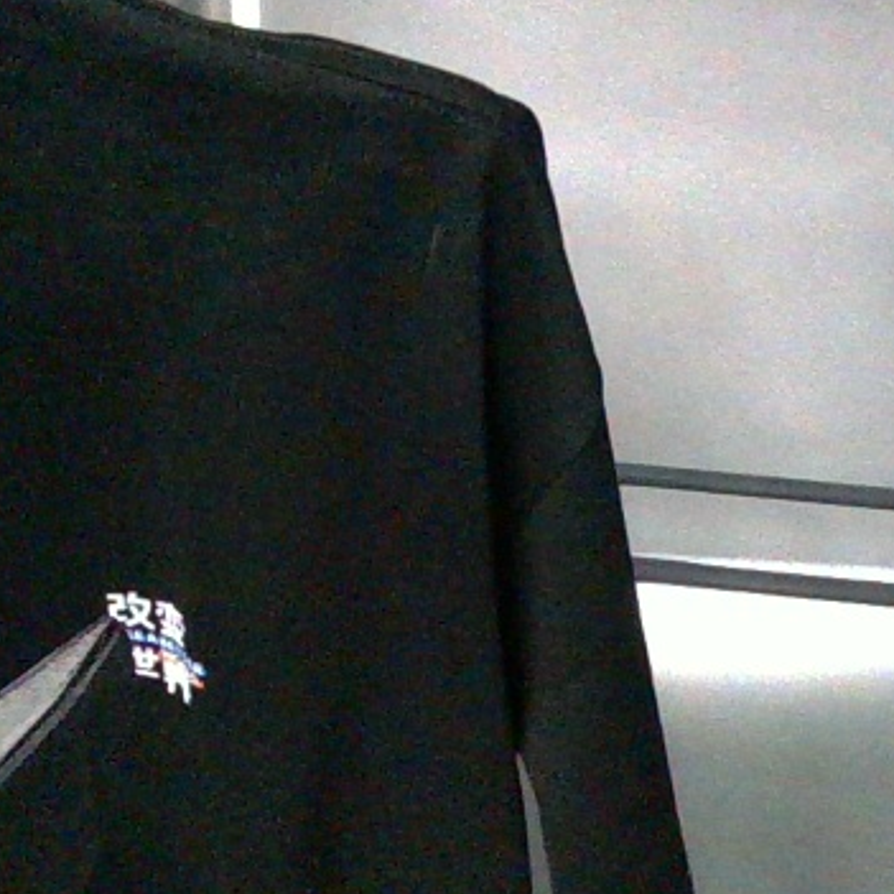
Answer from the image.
**Say whether the arm needs to shift left or right to align with the black T-shirt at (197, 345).**
left

